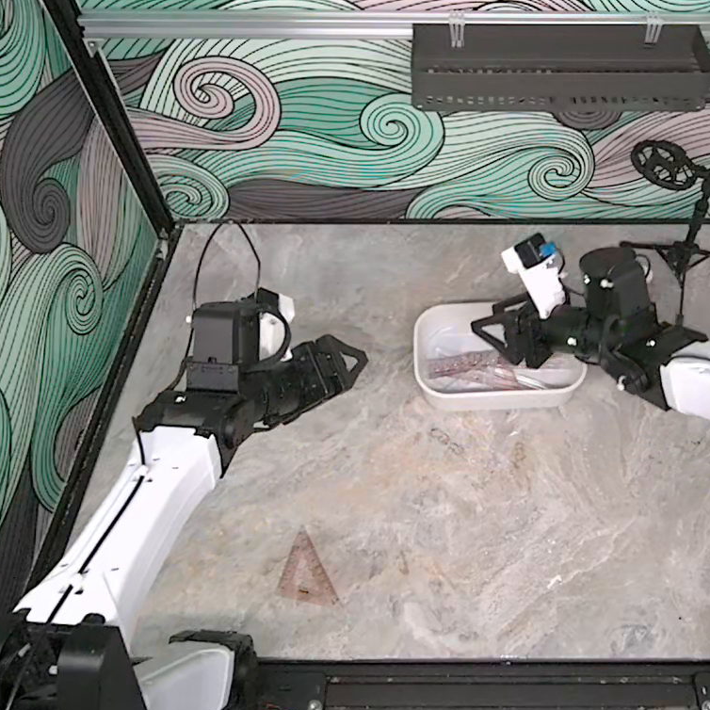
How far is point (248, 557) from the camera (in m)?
0.861
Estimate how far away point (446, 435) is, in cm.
96.9
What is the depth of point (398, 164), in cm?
117.5
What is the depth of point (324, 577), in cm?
84.4
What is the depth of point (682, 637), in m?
0.800
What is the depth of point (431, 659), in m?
0.789
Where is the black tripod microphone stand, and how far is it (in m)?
(670, 166), 0.984 m
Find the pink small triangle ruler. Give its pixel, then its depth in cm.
(305, 574), 84.6 cm
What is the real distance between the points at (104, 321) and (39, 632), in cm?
74.9
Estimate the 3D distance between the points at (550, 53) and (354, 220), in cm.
48.4
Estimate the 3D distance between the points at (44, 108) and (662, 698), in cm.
106.8
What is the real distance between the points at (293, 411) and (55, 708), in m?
0.353
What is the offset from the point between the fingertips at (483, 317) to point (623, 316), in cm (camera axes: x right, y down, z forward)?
13.8, -1.1, -16.8
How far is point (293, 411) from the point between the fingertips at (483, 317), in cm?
26.3
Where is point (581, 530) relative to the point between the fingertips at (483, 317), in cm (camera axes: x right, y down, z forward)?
12.6, 27.4, 0.8
